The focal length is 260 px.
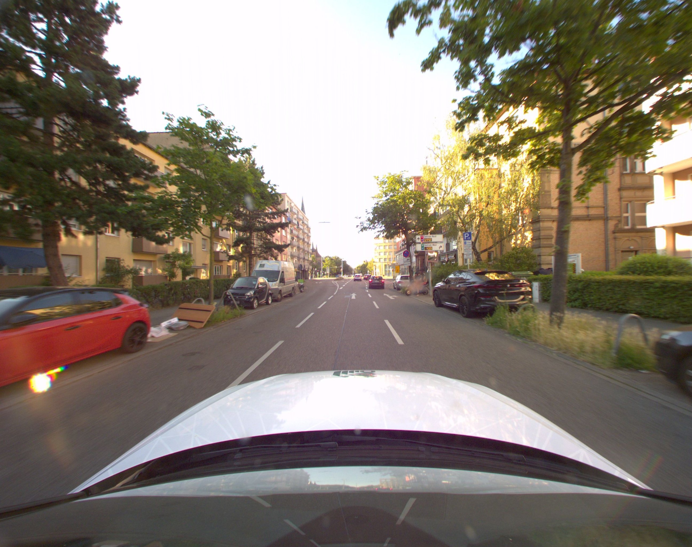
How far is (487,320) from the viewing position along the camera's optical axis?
25.7 ft

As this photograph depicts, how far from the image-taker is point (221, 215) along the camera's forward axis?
359 inches

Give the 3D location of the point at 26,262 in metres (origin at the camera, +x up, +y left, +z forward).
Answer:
(0.45, 15.01, 11.97)

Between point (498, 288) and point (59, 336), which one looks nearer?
point (59, 336)

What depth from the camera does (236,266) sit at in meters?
37.0

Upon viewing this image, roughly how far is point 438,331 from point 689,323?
407 centimetres

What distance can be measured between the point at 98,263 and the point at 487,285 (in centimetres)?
2221

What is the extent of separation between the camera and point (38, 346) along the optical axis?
382 cm

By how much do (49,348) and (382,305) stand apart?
10.4 m

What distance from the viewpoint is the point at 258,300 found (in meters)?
12.8

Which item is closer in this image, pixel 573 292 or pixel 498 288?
pixel 498 288

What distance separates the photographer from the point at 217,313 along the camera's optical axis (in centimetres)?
981

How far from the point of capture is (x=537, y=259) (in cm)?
1863

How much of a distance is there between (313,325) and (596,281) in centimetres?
1024

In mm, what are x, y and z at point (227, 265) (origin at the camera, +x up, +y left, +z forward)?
(883, 15923, 33553)

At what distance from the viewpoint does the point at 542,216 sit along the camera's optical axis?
18339mm

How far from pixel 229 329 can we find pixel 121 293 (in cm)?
304

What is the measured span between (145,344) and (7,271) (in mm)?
13712

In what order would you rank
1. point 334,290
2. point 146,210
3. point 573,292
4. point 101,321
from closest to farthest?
1. point 101,321
2. point 146,210
3. point 573,292
4. point 334,290

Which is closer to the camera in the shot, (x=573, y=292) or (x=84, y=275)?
(x=573, y=292)

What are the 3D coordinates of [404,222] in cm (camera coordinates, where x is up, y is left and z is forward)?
(368, -401, 1946)

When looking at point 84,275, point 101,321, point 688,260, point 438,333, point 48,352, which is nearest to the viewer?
point 48,352

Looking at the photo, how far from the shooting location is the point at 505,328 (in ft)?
22.6
